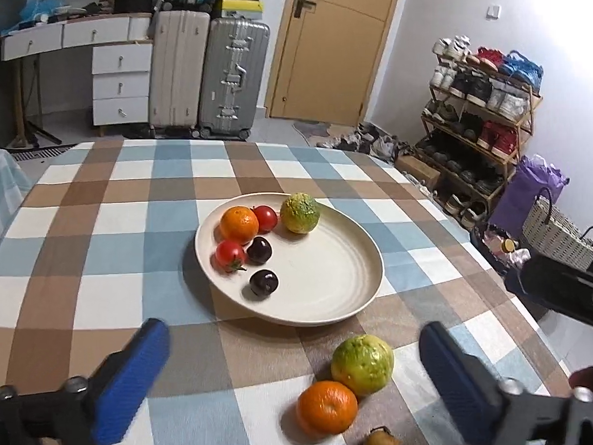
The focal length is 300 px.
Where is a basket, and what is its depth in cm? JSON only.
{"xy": [549, 231], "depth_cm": 77.7}
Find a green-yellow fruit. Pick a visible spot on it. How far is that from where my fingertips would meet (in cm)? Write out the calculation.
Where the fingertips would meet: at (293, 312), depth ≈ 13.1 cm
Green-yellow fruit: at (300, 213), depth ≈ 33.4 cm
Ahead = object depth - fingertip depth = 33.4 - 13.1 = 20.3 cm
Right of the fingertips ≈ 0.7 cm
Down from the fingertips ≈ -5.7 cm
Distance = sqrt(ahead^2 + right^2 + down^2) = sqrt(20.3^2 + 0.7^2 + (-5.7)^2) = 21.1 cm
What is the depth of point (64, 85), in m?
1.418
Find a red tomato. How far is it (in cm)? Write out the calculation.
Position in the image: (229, 253)
Opposite edges: (227, 240), (233, 271)
Size in pixels = sqrt((233 - 227)^2 + (271 - 240)^2) = 32 px
Actual size ≈ 3.0 cm
Distance from the camera = focal length * actual size / size in pixels = 300 * 3.0 / 32 = 28.1 cm
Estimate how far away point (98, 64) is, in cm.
116.3
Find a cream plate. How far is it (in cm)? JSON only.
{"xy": [329, 271], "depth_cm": 32.1}
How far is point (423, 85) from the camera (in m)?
1.923
